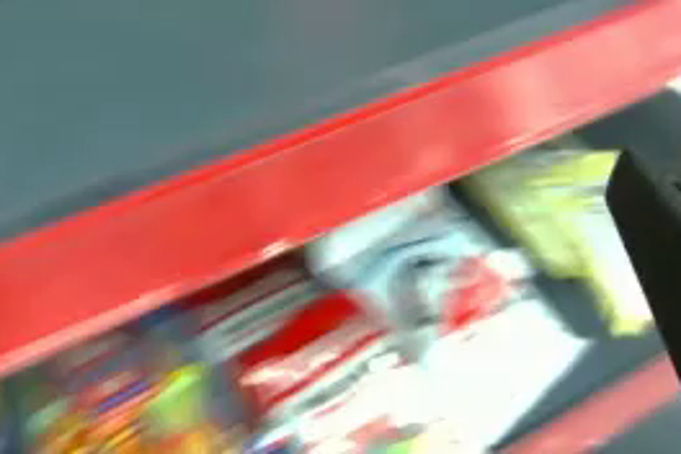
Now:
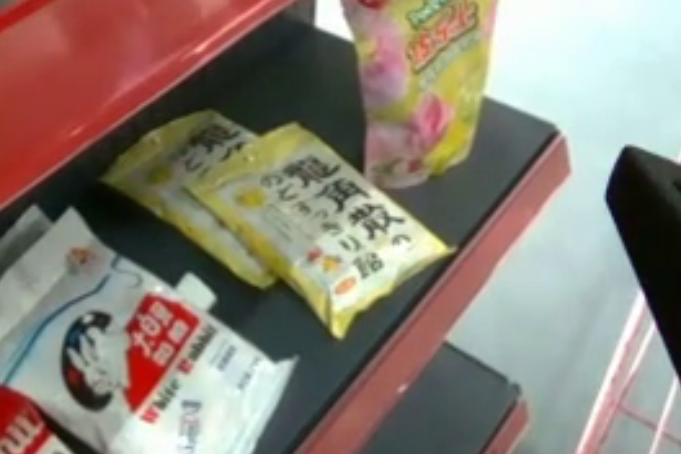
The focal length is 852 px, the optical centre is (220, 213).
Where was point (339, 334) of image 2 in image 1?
[616, 333]
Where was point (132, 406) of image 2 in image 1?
[441, 333]
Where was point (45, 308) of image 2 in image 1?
[386, 243]
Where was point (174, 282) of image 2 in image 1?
[483, 253]
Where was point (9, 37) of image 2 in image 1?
[586, 45]
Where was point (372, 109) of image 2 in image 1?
out of view
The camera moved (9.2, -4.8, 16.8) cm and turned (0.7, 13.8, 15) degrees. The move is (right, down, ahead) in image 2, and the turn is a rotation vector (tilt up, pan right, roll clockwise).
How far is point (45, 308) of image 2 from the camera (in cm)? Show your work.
In image 1: (386, 243)
Lens distortion: small
With the camera's turn undone = (386, 243) rotated by (-0.7, -13.8, -15) degrees = (184, 236)
Disparity in x = 184 - 45 = 139 px
Pixels from centre = 184 - 220 = -36 px
Depth = (focal length * move right - pixels from centre * move ahead) / disparity = (852 * 9.2 - (-36) * 16.8) / 139 = (7838.4 - (-604.8)) / 139 = 8443.2 / 139 = 60.7 cm
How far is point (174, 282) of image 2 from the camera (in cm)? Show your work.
In image 1: (483, 253)
Lens distortion: small
With the camera's turn undone = (483, 253) rotated by (-0.7, -13.8, -15) degrees = (275, 221)
Disparity in x = 275 - 174 = 101 px
Pixels from centre = 275 - 220 = 55 px
Depth = (focal length * move right - pixels from centre * move ahead) / disparity = (852 * 9.2 - 55 * 16.8) / 101 = (7838.4 - 924) / 101 = 6914.4 / 101 = 68.5 cm
